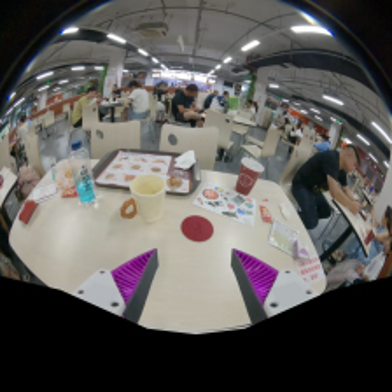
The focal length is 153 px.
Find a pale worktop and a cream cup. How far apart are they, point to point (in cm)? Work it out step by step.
Pale worktop: pixel (193, 298), depth ≈ 26.4 cm
Cream cup: pixel (147, 196), depth ≈ 33.0 cm
Gap across the image ≈ 23.4 cm
Depth gap = 33.0 − 26.4 = 6.6 cm
Distance = √(gap across the image² + depth gap²) = √(23.4² + 6.6²) = 24.3 cm
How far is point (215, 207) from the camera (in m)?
0.495
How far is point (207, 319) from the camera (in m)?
0.228
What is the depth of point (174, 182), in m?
0.547
